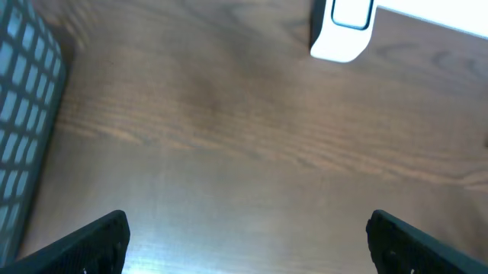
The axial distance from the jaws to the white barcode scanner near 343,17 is 371 millimetres.
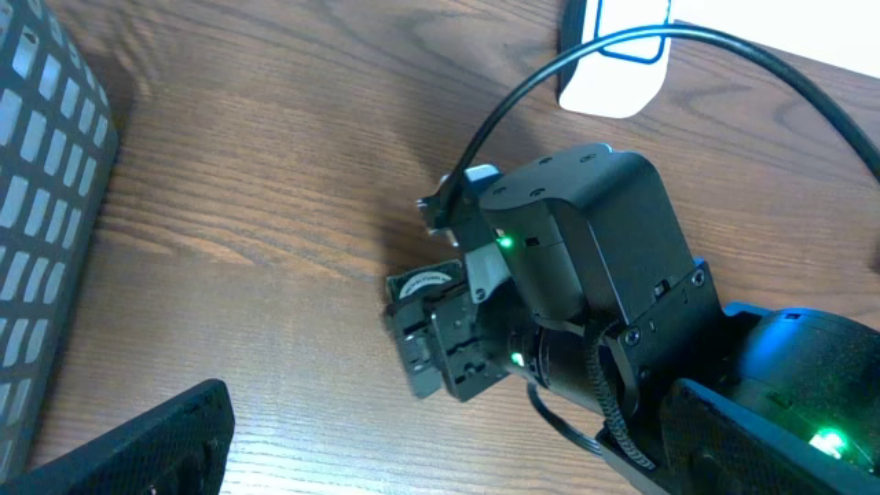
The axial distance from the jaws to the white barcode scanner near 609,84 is 370 millimetres.
